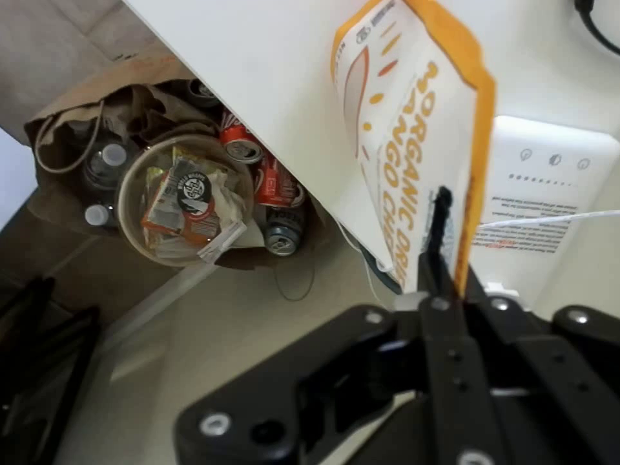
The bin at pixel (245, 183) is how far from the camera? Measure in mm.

747mm

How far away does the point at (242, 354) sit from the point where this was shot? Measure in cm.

79.5cm

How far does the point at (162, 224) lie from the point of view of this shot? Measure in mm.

707mm

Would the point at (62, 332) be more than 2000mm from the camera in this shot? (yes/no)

no

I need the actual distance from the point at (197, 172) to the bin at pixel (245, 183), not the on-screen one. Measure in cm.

7.8cm

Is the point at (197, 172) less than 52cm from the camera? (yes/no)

no

